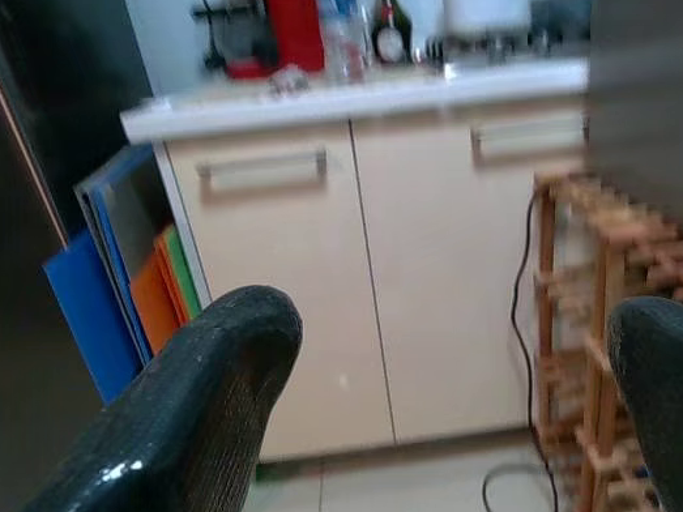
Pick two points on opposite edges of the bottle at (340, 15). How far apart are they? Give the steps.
True span ≈ 6.2 cm
Opposite edges: (318, 18), (358, 13)
Apparent span = √((358 − 318)² + (18 − 13)²) = 40 px
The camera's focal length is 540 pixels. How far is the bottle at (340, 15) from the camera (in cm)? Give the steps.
Distance from the camera = focal length × true span ÷ apparent span = 540 × 6.2 ÷ 40 = 83.7 cm
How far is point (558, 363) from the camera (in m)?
0.973
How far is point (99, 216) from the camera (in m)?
0.716
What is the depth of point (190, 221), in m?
0.834
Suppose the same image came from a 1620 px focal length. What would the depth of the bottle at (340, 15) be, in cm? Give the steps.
Distance from the camera = focal length × true span ÷ apparent span = 1620 × 6.2 ÷ 40 = 251.1 cm
